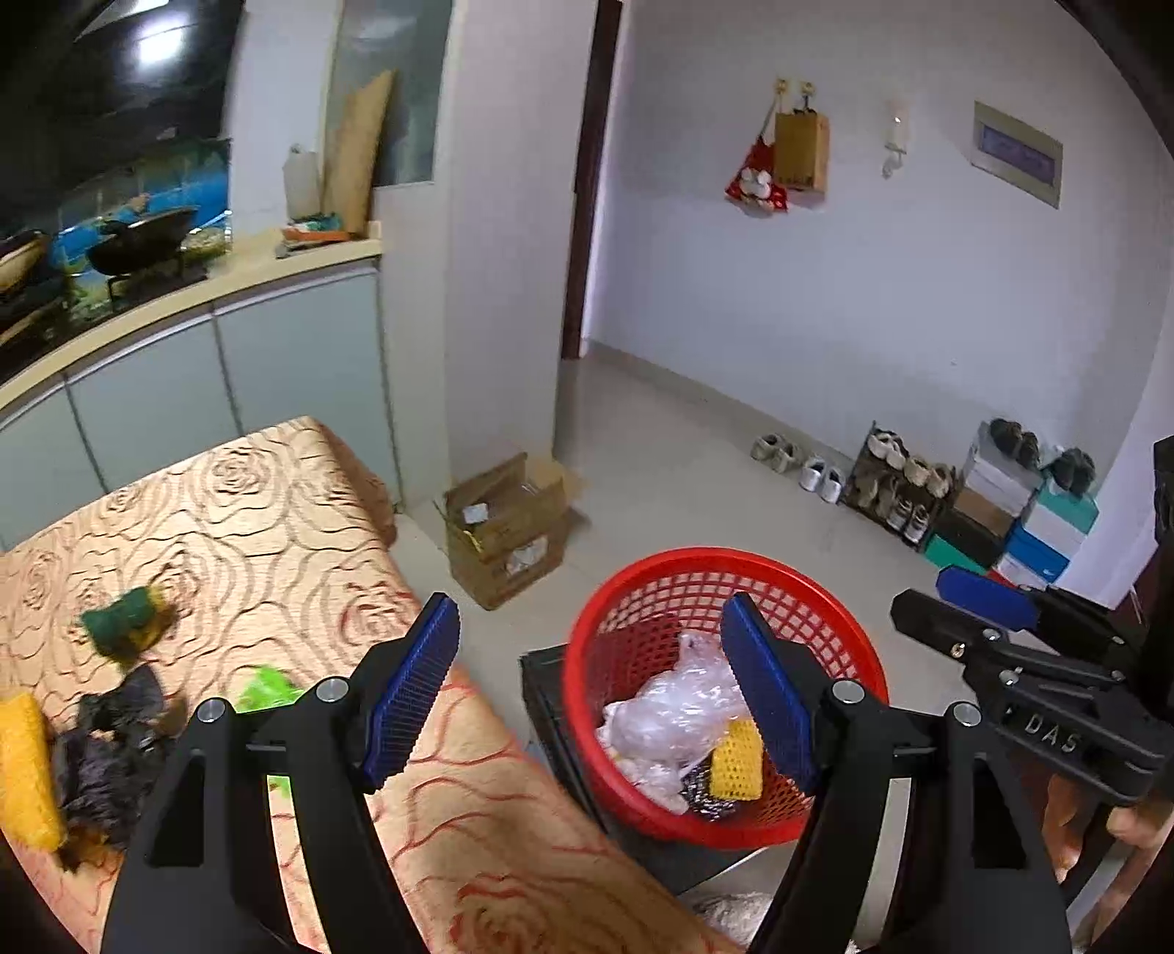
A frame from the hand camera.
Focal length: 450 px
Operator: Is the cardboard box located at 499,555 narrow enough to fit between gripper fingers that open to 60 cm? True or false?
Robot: True.
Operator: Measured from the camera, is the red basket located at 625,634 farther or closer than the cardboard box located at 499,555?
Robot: Closer.
